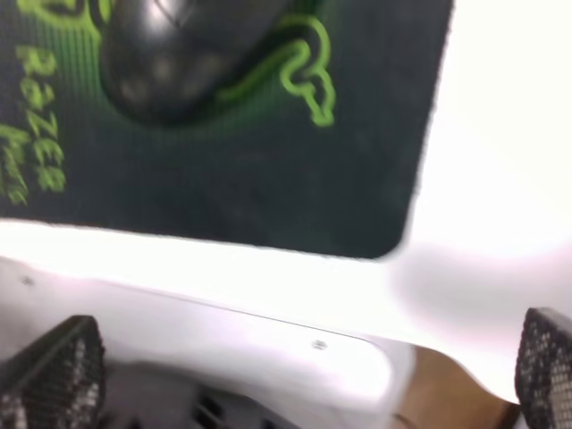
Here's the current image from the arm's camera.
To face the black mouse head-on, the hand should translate five centimetres left and five centimetres up.
